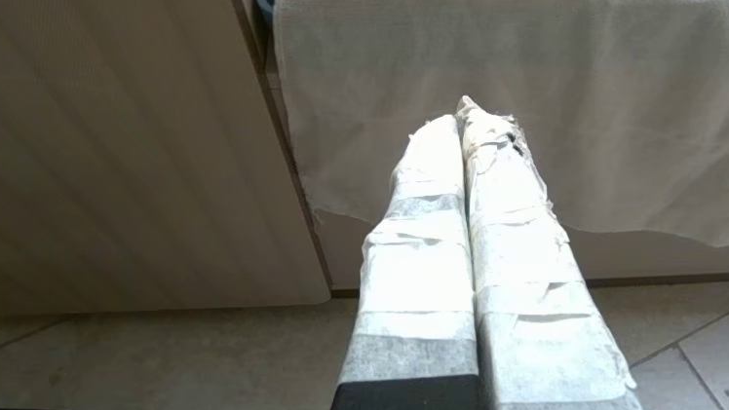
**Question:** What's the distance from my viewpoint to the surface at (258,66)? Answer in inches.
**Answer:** 14.2 inches

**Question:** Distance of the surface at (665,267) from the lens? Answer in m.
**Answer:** 0.645 meters

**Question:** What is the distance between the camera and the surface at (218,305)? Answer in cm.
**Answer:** 69.8 centimeters

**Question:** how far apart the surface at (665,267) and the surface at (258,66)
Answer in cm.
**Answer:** 49.7 centimeters

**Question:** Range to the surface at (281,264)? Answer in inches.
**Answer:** 23.6 inches

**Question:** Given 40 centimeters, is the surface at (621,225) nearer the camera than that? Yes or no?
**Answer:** No

